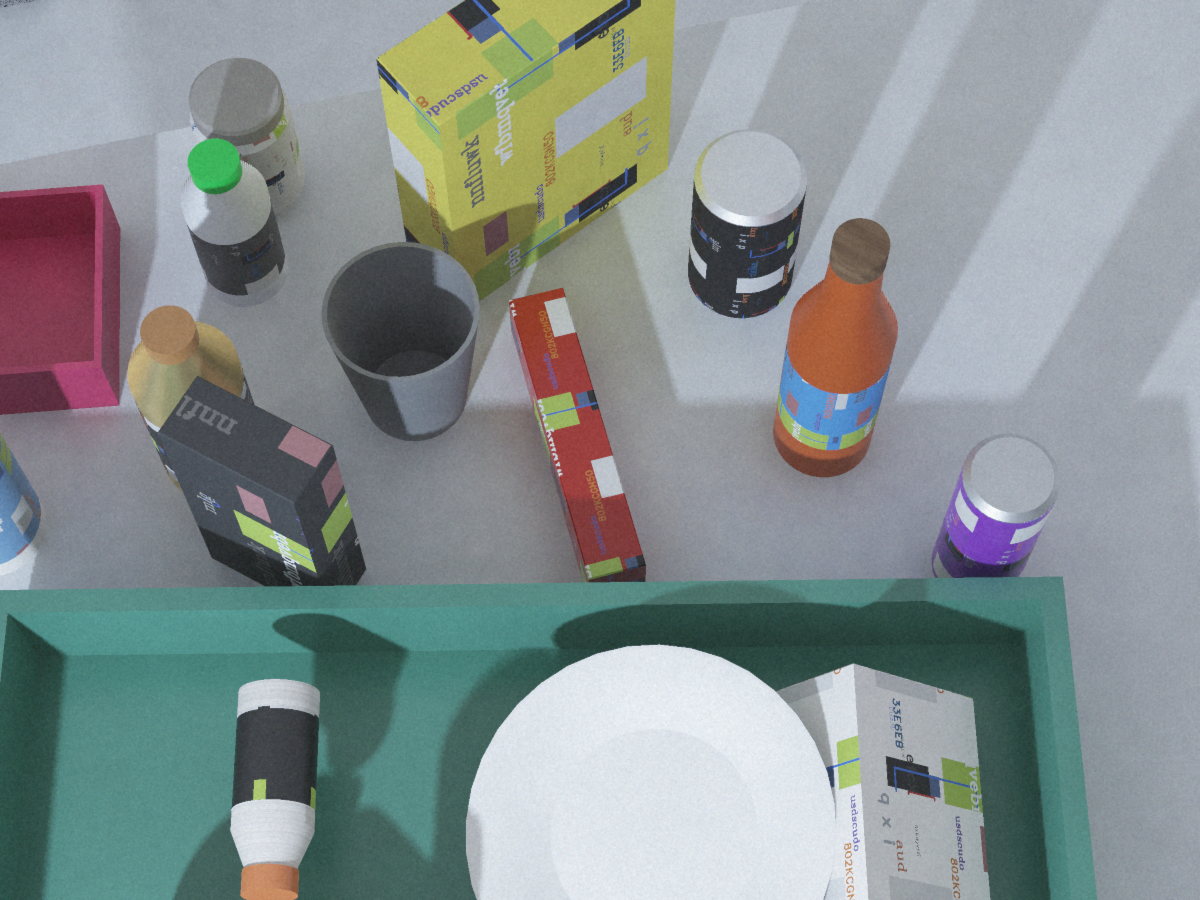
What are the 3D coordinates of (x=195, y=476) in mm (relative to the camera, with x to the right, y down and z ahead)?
(-218, 14, 1192)

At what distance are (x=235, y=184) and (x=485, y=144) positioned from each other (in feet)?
0.512

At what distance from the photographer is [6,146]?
2401mm

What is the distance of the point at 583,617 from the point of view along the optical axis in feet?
4.084

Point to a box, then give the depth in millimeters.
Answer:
(525, 123), 1257 millimeters

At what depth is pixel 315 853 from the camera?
1243 mm

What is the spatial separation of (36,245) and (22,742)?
13.15 inches

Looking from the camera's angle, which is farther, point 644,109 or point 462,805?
point 644,109

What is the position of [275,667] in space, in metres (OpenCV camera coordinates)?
(-0.189, 0.127, 1.289)

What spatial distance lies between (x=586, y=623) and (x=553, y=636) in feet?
0.093

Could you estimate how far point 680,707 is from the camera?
119.6 centimetres

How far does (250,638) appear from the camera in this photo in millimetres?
1270

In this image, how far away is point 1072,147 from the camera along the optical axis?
1.438 m

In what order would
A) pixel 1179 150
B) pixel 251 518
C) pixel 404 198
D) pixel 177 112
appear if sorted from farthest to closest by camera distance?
pixel 177 112, pixel 1179 150, pixel 404 198, pixel 251 518

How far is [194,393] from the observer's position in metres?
1.168

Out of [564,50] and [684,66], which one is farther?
[684,66]

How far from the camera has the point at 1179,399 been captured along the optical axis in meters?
1.362

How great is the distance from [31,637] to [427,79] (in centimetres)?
39.0
